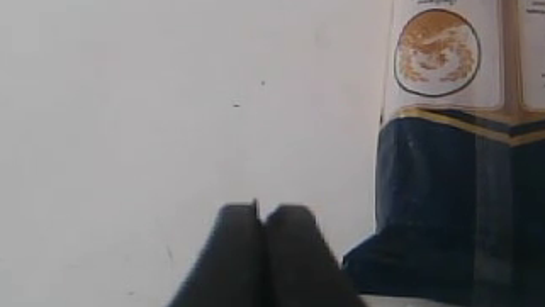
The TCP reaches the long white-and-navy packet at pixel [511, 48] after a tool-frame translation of 0.085 m right, 0.029 m down and 0.162 m forward.
